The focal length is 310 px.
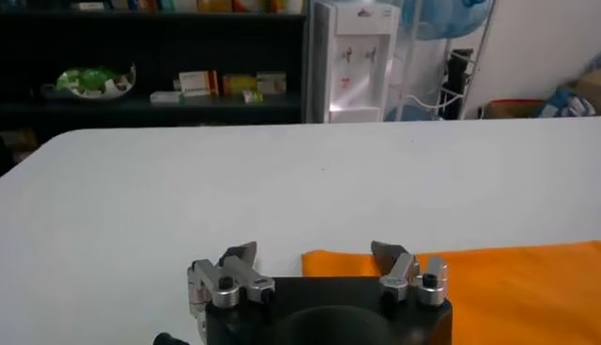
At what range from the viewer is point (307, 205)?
28.9 centimetres

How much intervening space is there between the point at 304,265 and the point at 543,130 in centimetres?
42.4

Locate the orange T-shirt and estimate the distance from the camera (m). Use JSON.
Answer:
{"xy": [526, 280], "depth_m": 0.219}

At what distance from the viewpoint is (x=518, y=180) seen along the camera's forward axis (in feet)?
1.081

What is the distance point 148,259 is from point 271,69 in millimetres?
1515

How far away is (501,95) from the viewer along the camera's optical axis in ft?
6.268

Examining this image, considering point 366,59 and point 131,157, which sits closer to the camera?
point 131,157

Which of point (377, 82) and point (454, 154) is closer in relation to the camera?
point (454, 154)

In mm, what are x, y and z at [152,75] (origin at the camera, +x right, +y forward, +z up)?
(-771, 1567, 511)

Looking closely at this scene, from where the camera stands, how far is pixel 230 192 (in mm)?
304

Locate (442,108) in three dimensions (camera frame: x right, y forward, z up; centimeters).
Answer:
(78.5, 173.0, 37.8)

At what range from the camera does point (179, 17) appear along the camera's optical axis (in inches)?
50.35

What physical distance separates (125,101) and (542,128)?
61.00 inches

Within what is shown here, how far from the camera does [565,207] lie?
29.2 cm

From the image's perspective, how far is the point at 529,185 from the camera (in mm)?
321

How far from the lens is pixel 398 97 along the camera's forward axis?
167.8 centimetres

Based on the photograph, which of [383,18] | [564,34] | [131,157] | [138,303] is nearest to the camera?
[138,303]

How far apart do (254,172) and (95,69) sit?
144.9cm
